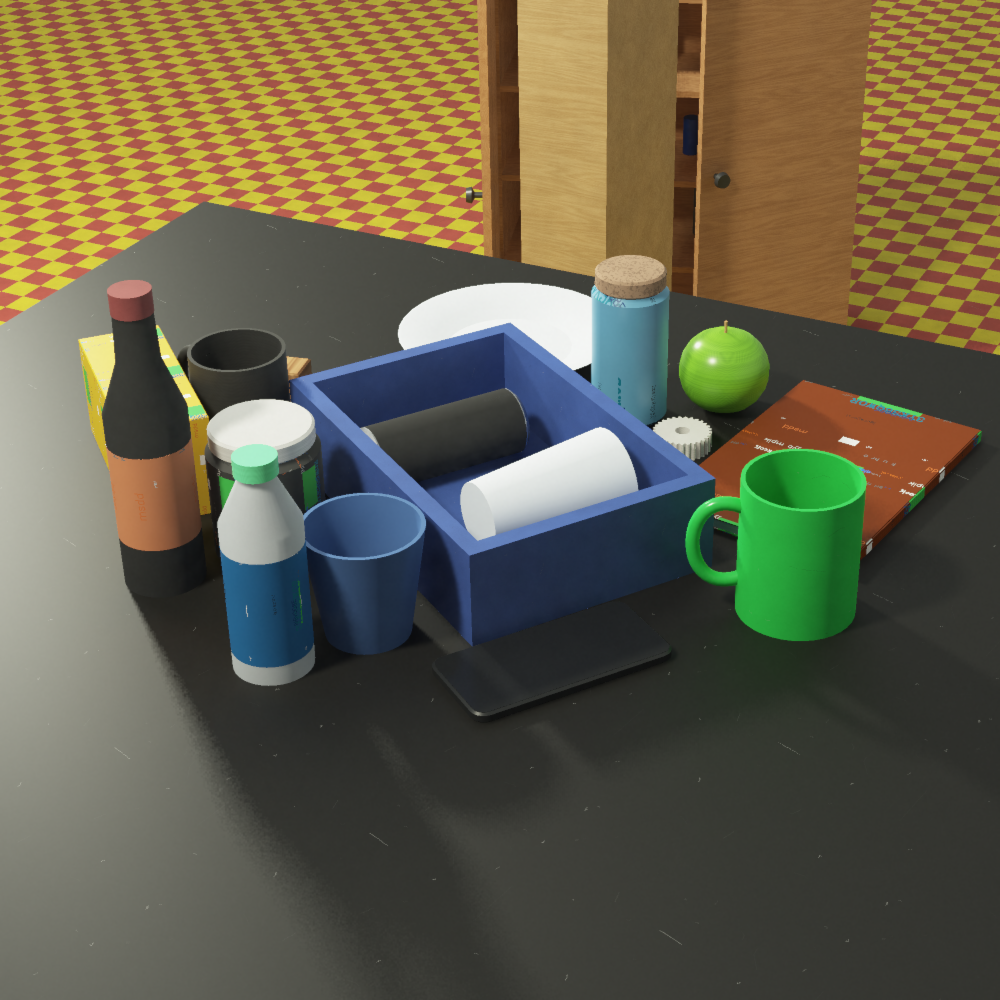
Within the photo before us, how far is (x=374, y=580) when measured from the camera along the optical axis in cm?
132.7

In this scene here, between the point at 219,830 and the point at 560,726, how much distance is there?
0.233m

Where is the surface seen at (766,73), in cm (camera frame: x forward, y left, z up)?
(326.8, -43.9, 70.3)

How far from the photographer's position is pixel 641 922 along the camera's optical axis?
44.72 inches

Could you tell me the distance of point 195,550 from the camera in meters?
1.434

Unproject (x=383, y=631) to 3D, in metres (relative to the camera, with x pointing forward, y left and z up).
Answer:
(1.359, 0.080, -0.090)

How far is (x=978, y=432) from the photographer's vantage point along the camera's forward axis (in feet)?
5.251

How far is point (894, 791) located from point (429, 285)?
2.701ft

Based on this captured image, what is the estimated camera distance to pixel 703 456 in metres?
1.595

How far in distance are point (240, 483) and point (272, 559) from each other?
0.177 feet

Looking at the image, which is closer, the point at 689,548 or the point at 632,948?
the point at 632,948

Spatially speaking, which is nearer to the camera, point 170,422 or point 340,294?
point 170,422

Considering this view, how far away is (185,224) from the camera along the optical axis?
2028 millimetres

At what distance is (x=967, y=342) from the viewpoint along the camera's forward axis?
145.82 inches

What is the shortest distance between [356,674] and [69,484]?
36.0cm

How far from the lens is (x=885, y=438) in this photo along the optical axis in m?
1.595

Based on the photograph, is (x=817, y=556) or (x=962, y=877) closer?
(x=962, y=877)

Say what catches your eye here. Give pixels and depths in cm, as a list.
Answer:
- mug [792,546]: 133.4 cm
- cup [365,587]: 132.9 cm
